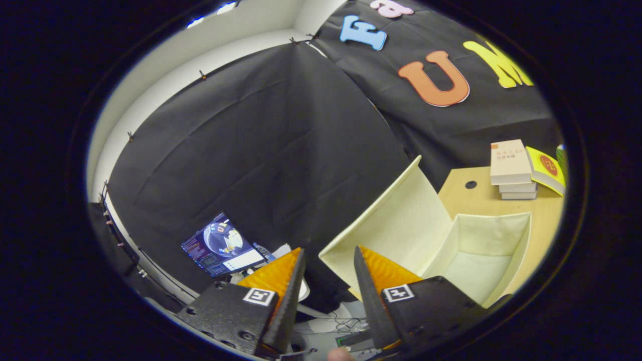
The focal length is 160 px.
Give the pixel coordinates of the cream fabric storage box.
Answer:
(488,240)

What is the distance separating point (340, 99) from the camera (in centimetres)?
75.1

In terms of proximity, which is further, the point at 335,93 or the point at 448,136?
the point at 335,93

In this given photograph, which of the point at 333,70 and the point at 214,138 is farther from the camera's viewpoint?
the point at 333,70

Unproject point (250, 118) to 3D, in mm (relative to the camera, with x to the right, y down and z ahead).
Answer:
(-370, -363, 675)

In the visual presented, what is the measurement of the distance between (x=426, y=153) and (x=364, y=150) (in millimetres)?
401

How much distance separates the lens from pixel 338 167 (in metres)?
0.777

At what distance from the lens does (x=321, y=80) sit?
0.727 meters

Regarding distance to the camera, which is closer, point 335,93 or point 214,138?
point 214,138

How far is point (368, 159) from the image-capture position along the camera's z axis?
79.4 centimetres

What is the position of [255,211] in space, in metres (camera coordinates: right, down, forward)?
(-0.353, 0.171, 0.748)

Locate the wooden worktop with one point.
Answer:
[474, 198]

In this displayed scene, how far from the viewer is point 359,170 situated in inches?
31.22

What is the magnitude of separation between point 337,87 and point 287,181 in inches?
25.25

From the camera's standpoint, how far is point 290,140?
0.734 meters

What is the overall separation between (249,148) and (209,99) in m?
0.450

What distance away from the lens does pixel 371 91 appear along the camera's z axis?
2.561 feet

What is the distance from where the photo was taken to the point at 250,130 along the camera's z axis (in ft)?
2.244

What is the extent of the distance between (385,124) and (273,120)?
1.964 ft
